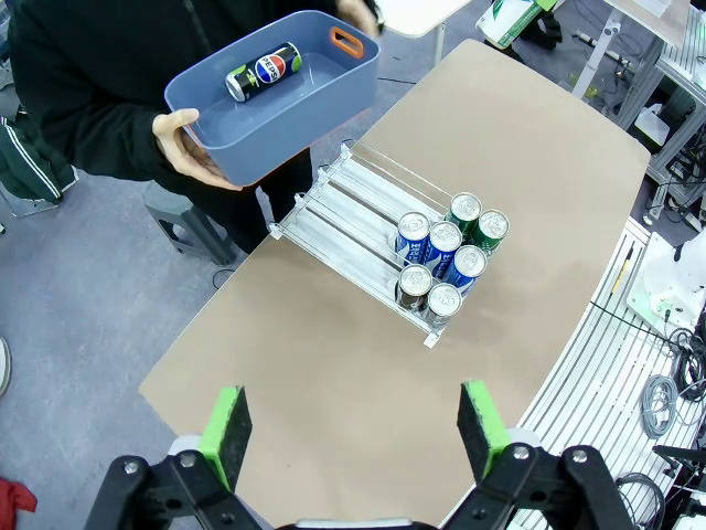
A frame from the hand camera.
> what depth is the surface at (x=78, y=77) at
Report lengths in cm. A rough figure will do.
The depth is 46 centimeters.
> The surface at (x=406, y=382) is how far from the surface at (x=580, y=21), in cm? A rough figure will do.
Roughly 307 centimeters.
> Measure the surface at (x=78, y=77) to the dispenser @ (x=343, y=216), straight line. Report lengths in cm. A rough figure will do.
It's about 55 centimeters.
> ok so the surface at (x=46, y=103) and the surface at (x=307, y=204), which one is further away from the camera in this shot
That would be the surface at (x=307, y=204).
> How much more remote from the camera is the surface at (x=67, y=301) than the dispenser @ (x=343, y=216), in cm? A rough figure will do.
The surface at (x=67, y=301) is farther by 92 centimeters.
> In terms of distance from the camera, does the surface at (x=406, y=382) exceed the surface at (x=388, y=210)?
No.
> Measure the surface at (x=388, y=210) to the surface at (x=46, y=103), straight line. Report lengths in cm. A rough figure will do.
Roughly 65 centimeters in a straight line.
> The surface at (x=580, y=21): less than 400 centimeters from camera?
Yes.
